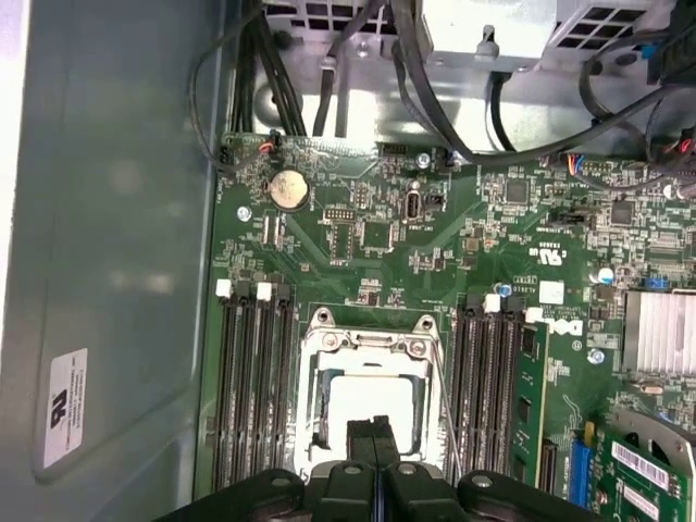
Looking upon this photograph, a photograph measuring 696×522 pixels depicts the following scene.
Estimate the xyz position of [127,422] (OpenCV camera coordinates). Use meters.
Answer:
(-0.081, 0.058, 0.159)

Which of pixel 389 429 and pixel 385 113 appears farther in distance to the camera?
pixel 385 113

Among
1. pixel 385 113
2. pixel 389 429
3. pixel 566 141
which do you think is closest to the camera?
pixel 389 429

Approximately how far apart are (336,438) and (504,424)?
0.089 meters

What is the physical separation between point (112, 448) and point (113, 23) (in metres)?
0.139

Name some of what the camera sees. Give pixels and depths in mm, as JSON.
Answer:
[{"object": "wide green circuit board", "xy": [359, 266], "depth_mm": 232}, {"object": "cpu cover", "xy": [375, 348], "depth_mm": 225}]

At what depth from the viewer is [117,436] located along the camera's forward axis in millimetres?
152

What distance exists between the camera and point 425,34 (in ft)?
0.506

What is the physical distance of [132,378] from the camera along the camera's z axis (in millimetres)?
159

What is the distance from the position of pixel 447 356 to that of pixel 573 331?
7.0cm

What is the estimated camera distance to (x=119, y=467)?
15.5cm

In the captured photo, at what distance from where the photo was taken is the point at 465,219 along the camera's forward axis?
23.3cm

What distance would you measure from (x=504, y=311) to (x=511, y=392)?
0.044 metres

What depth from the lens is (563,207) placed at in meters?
0.233

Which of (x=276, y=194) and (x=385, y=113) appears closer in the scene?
(x=276, y=194)

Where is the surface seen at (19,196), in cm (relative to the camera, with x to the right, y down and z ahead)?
(-6.6, -1.4, 8.7)

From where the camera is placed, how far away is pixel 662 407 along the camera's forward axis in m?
0.230

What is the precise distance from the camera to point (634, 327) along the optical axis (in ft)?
0.733
